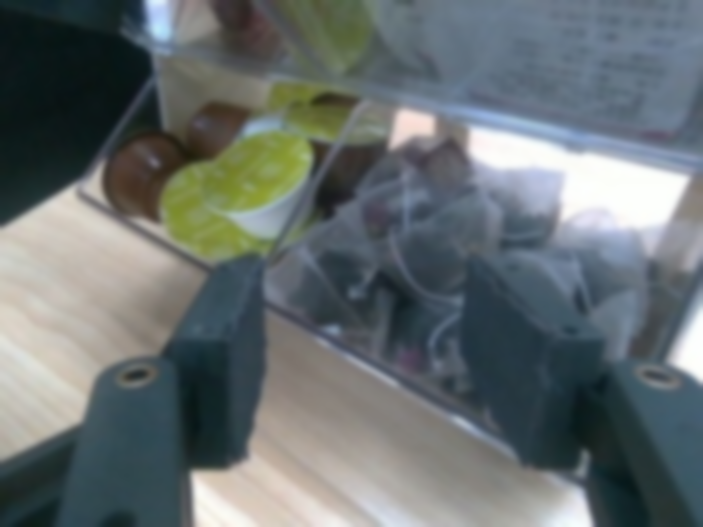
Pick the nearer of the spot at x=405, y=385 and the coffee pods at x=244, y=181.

spot at x=405, y=385

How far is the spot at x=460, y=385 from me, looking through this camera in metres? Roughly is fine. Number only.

0.17

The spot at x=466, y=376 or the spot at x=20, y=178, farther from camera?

spot at x=20, y=178

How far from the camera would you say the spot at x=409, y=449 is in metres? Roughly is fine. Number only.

0.21

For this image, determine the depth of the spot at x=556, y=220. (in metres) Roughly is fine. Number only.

0.19

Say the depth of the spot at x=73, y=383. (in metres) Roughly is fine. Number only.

0.25

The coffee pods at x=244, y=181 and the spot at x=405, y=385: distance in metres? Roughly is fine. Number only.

0.11

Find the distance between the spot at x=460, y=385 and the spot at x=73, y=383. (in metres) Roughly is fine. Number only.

0.21

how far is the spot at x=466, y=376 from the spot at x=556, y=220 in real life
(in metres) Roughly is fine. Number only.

0.07

